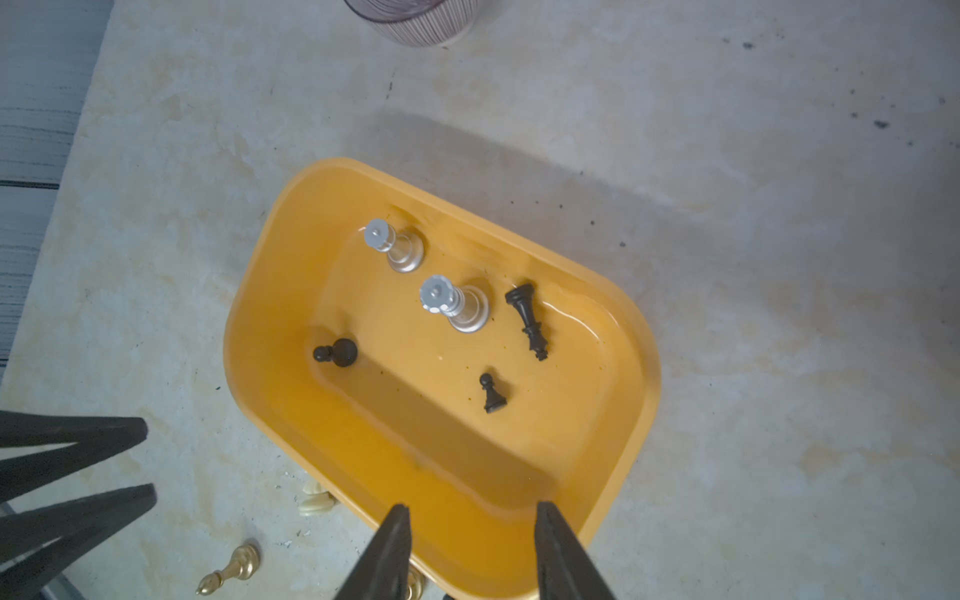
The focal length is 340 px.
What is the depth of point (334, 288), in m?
0.269
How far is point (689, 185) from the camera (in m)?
0.205
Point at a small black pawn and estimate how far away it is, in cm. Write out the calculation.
Location: (341, 353)
Endpoints: (313, 352), (357, 352)
Size in the image = 357 - 313 = 44 px
Real size ≈ 3.1 cm
Distance = focal length × real size / size in the image = 340 × 3.1 / 44 = 24.0 cm
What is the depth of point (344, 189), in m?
0.220
